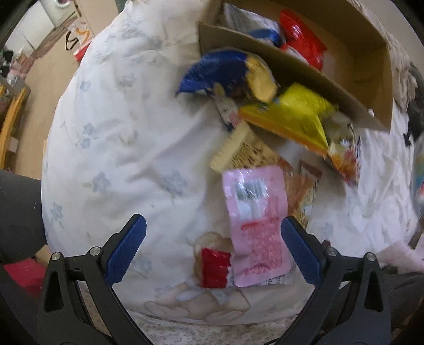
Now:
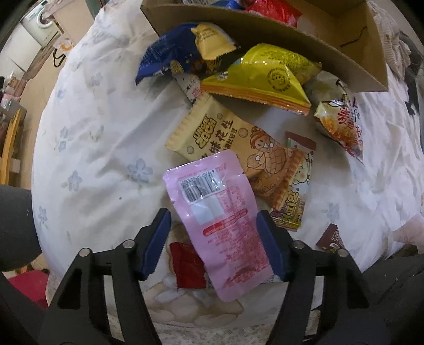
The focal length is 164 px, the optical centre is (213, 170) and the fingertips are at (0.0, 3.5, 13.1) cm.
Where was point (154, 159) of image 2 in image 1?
[190, 173]
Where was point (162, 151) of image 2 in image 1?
[197, 167]
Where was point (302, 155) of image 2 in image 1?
[311, 183]
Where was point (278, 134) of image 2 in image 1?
[294, 162]
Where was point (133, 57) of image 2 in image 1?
[171, 65]
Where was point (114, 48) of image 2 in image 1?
[147, 50]
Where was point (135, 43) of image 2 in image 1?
[169, 49]
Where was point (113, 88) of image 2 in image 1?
[148, 94]
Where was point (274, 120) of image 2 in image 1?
[292, 150]
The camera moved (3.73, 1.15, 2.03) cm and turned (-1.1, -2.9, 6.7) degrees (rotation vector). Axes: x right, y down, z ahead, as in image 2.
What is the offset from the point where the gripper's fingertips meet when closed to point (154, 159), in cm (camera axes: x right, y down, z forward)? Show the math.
In image 1: (190, 173)
Lens distortion: small
With the camera's turn undone = (190, 173) rotated by (1.1, 2.9, -6.7) degrees = (199, 172)
Parallax in x = 199 - 154 = 45 px
Pixels from centre = 199 - 213 = -14 px
Depth = (focal length × move right - pixels from centre × move ahead) / parallax = (164 × 3.73 - (-14) × 2.03) / 45 = (611.72 - (-28.42)) / 45 = 640.14 / 45 = 14.2 cm
Right of the camera ≈ -5.3 cm
Down from the camera ≈ -0.9 cm
Offset = (right, down, depth) - fingertips = (-5.3, -0.9, 14.2) - (0.0, 3.5, 13.1) = (-5.3, -4.4, 1.1) cm
Would closing now pinch that exact spot? no
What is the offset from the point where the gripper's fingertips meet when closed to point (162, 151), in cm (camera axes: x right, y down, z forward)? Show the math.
In image 1: (197, 167)
Lens distortion: small
With the camera's turn undone = (197, 167) rotated by (1.1, 2.9, -6.7) degrees = (205, 165)
Parallax in x = 205 - 162 = 43 px
Pixels from centre = 205 - 213 = -8 px
Depth = (focal length × move right - pixels from centre × move ahead) / parallax = (164 × 3.73 - (-8) × 2.03) / 43 = (611.72 - (-16.24)) / 43 = 627.96 / 43 = 14.6 cm
Right of the camera ≈ -4.7 cm
Down from the camera ≈ -1.7 cm
Offset = (right, down, depth) - fingertips = (-4.7, -1.7, 14.6) - (0.0, 3.5, 13.1) = (-4.7, -5.2, 1.5) cm
Would closing now pinch that exact spot? no
